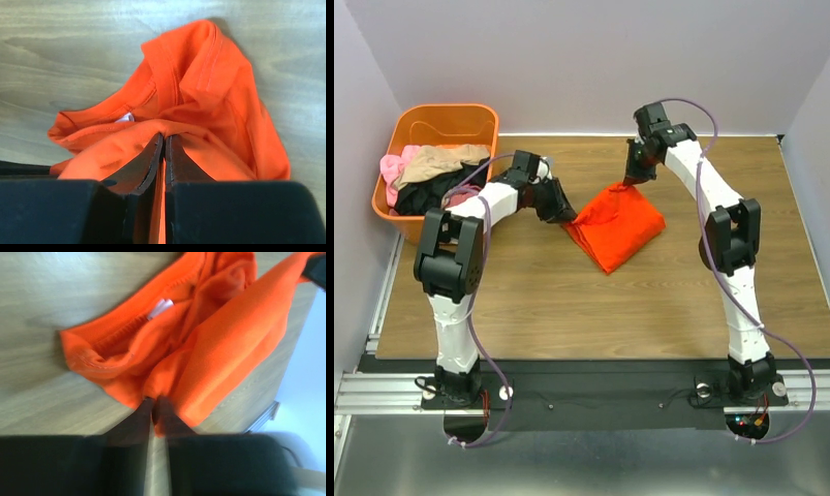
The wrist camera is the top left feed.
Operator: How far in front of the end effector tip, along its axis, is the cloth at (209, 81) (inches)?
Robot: 2.4 inches
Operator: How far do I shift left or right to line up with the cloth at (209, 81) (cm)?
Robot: 3.5 centimeters to the right
